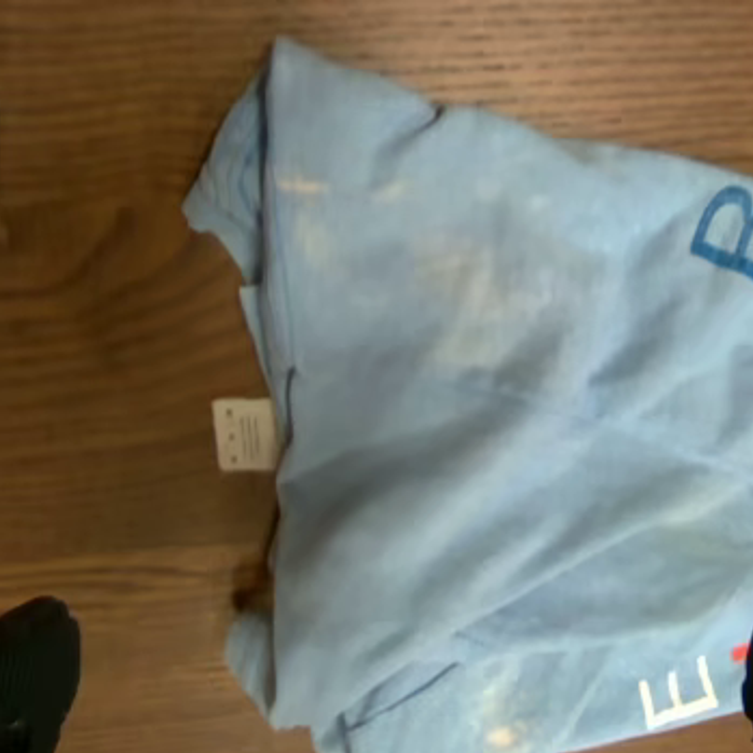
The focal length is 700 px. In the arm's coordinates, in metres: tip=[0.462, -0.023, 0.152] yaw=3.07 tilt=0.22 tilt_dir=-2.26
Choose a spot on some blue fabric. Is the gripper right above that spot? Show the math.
Blue fabric: at (685, 406)
Spot straight below the gripper: (356, 361)
Error right in the image ≈ 0.122 m
Error up in the image ≈ -0.019 m
Image right, in the arm's axes = (cos(yaw), sin(yaw)) = (cos(3.07), sin(3.07)) = (-0.997, 0.072)
Image up, in the arm's axes = (-sin(yaw), cos(yaw)) = (-0.072, -0.997)
Move = error right * image right + error up * image up = 0.122 * (-0.997, 0.072) + (-0.019) * (-0.072, -0.997) = (-0.120, 0.028) m
New position = tip + move = (0.462, -0.023) + (-0.120, 0.028) = (0.342, 0.005) m
Distance to move = sqrt((-0.120)^2 + 0.028^2) = 0.123 m
Lined up (within 0.02 m)? 0.123 >= 0.02, so no
